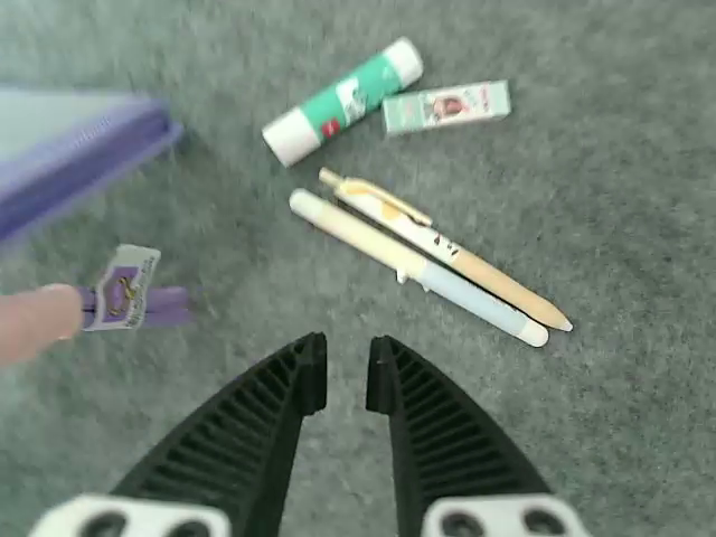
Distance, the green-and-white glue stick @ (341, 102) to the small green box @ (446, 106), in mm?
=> 51mm
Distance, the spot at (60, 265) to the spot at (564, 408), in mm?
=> 264mm
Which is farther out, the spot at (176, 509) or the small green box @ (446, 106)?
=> the small green box @ (446, 106)
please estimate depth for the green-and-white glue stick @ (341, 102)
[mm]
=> 242mm
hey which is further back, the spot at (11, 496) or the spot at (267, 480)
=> the spot at (11, 496)
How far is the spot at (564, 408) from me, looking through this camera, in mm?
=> 257mm
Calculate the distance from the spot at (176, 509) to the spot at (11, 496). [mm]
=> 244mm
